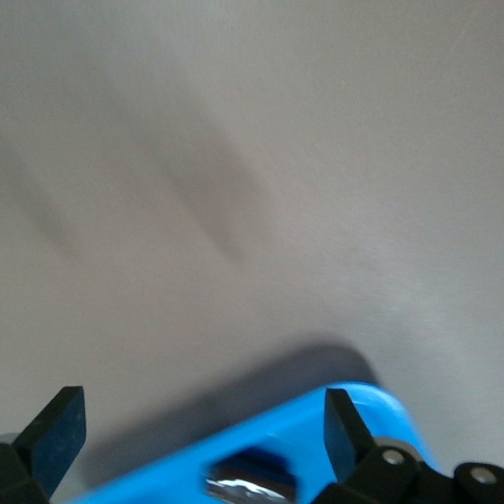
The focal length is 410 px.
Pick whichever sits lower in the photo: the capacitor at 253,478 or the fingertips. the capacitor at 253,478
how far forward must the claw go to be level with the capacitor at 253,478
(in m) 0.092m
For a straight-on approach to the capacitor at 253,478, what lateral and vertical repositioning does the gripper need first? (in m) 0.025m to the right / 0.091m down
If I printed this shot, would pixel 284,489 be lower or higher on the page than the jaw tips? lower
